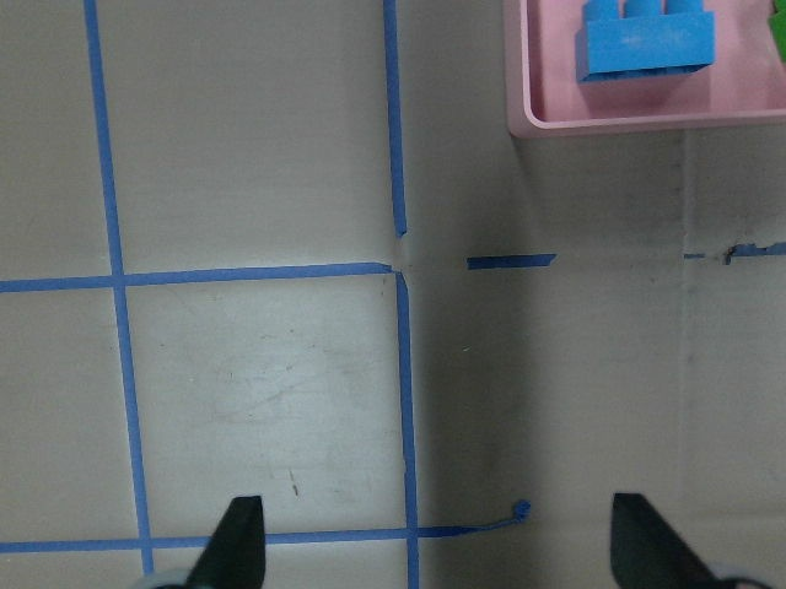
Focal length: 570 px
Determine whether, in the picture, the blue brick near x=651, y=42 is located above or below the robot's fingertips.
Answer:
In the picture, the blue brick near x=651, y=42 is above the robot's fingertips.
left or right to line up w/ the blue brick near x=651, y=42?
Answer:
Should be right.
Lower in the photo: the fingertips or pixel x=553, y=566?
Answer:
In the photo, pixel x=553, y=566 appears lower than the fingertips.
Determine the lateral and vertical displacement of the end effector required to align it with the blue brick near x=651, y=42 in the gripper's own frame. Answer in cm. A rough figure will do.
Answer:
You'd move 18 centimetres to the right and 22 centimetres up.
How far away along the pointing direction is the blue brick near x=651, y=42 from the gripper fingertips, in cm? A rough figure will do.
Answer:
Close to 30 centimetres.
